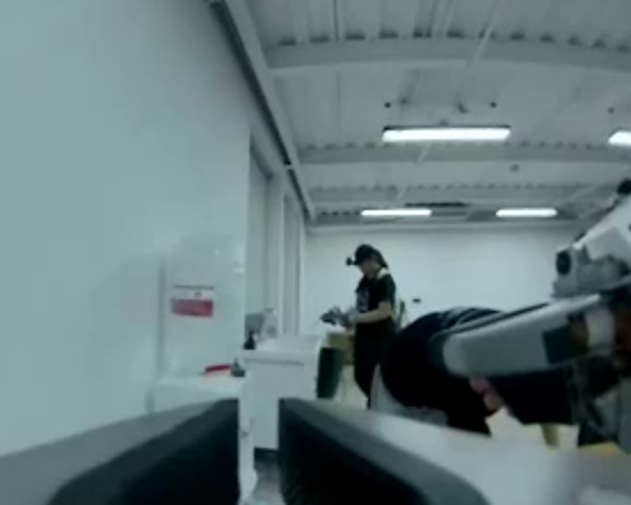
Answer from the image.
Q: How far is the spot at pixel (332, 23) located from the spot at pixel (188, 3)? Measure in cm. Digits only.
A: 121.5
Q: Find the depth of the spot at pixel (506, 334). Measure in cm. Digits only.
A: 18.1
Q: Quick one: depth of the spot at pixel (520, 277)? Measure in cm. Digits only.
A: 555.4
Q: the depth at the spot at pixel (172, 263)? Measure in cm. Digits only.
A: 120.1
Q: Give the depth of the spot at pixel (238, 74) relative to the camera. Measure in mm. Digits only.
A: 2703
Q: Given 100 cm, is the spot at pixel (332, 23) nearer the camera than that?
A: No
